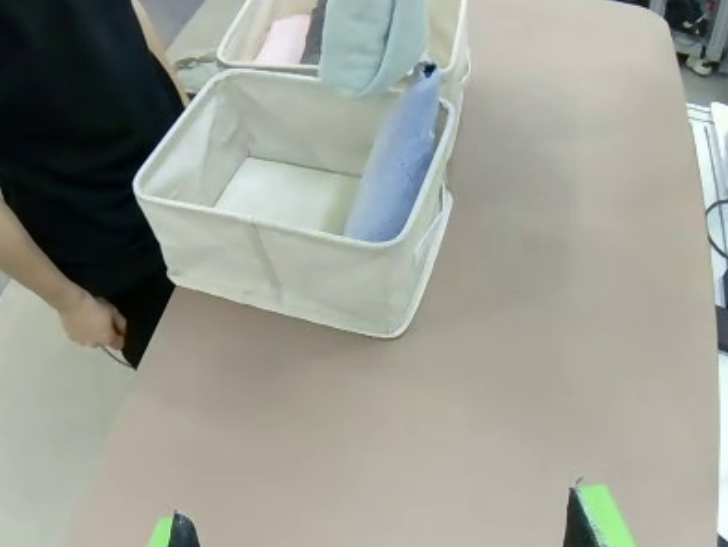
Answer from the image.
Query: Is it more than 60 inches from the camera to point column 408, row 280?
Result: no
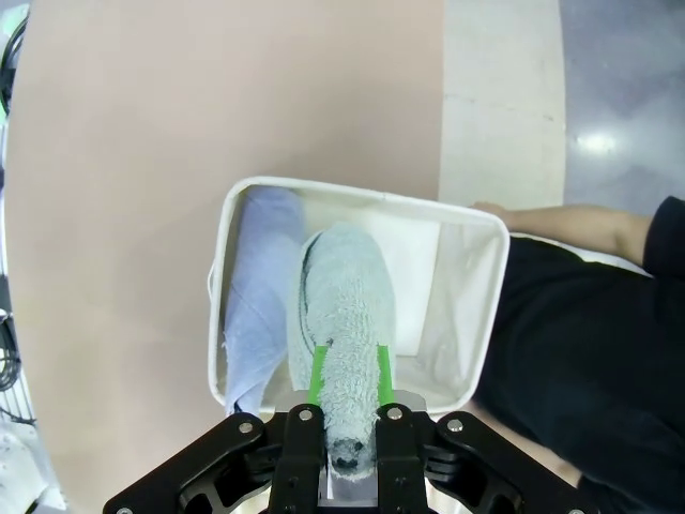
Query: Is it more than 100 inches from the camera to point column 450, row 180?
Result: no
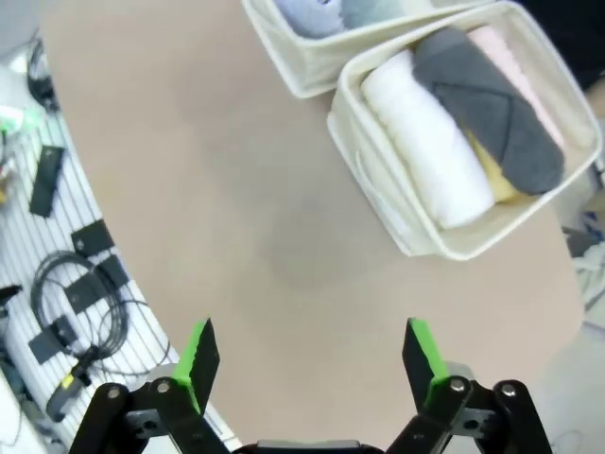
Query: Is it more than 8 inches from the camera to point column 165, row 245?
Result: yes
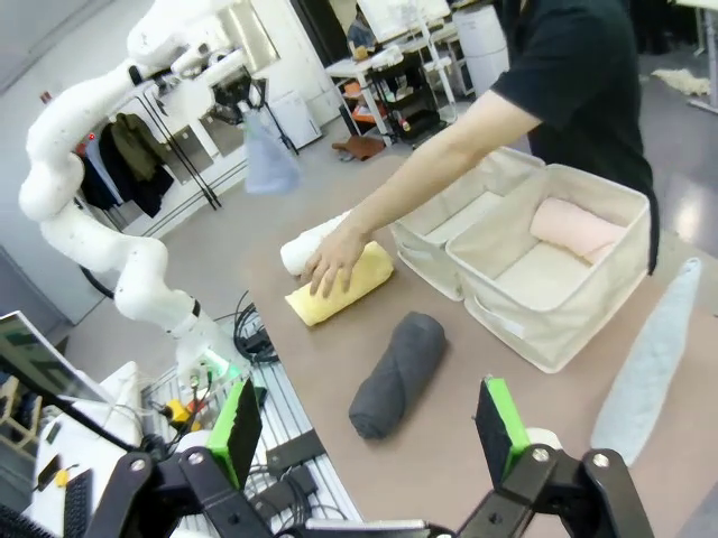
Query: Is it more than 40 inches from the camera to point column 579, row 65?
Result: no
